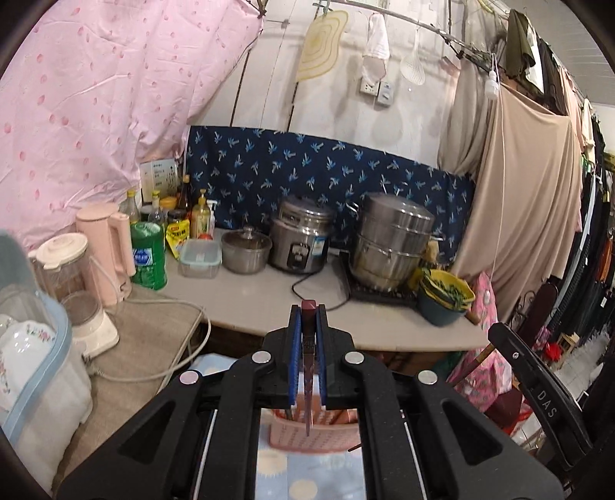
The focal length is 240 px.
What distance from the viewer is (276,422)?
285mm

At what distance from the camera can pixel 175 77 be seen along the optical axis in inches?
23.58

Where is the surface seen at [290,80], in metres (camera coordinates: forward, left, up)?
(0.931, 0.089, 0.819)

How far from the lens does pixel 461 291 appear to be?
761 millimetres

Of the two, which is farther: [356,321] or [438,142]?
[438,142]

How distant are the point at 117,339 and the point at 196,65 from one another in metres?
0.959

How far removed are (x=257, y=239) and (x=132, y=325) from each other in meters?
0.522

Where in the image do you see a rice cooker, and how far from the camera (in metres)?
[301, 240], 0.831 metres

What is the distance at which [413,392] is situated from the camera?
0.062 metres

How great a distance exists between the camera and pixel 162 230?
23.24 inches

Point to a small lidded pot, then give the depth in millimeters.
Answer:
[245,250], 786 millimeters

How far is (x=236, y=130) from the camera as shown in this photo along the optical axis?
930 mm

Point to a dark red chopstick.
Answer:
[308, 380]

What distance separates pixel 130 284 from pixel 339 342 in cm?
68.2

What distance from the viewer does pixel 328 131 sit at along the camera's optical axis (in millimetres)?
1038

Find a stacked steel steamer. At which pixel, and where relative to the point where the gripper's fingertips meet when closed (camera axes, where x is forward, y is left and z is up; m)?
(392,240), offset (0.611, -0.277, 0.064)

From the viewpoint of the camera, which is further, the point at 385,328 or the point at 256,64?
the point at 256,64

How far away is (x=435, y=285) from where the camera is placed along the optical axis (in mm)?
737

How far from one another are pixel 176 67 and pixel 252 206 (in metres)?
0.734

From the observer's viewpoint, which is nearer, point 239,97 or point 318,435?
point 318,435

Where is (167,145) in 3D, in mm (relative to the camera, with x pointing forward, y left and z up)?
(809, 603, 445)
